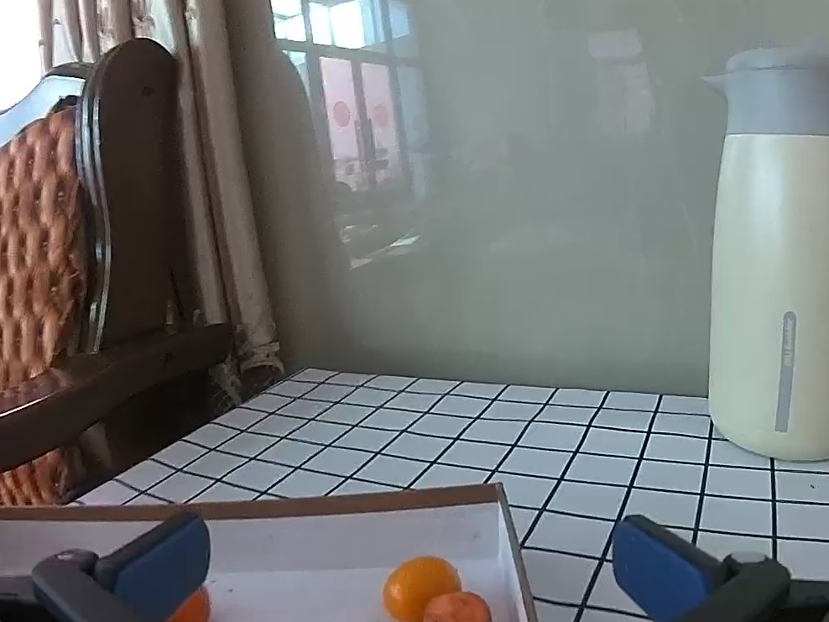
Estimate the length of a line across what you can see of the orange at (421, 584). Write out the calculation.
True span: about 3.6 cm
Opposite edges: (389, 614), (447, 561)
Apparent span = sqrt((447 - 389)^2 + (614 - 561)^2) = 79 px
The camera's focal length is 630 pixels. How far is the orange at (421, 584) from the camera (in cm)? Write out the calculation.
Depth = focal length * true span / apparent span = 630 * 3.6 / 79 = 28.7 cm
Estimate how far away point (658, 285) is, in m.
0.509
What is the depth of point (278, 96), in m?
0.631
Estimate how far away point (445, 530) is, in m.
0.313
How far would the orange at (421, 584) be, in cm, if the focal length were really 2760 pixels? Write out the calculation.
Depth = focal length * true span / apparent span = 2760 * 3.6 / 79 = 125.8 cm
